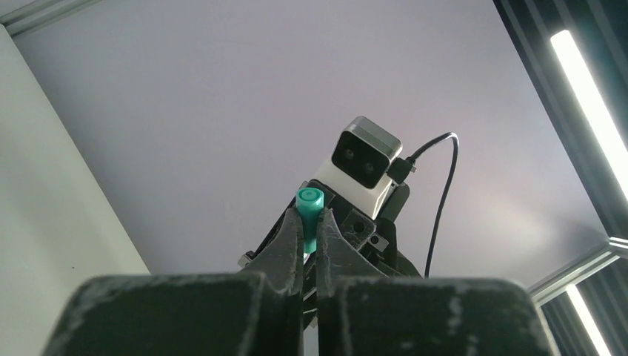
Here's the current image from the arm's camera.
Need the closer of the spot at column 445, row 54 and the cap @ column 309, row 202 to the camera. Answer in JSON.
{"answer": "cap @ column 309, row 202"}

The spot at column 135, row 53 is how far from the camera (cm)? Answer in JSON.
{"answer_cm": 64.4}

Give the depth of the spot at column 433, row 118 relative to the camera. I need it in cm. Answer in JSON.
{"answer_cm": 72.0}

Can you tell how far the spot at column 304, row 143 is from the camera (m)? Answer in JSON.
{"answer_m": 0.693}

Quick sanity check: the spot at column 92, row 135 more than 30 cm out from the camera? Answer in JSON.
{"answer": true}

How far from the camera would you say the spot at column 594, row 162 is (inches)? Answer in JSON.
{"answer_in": 78.8}

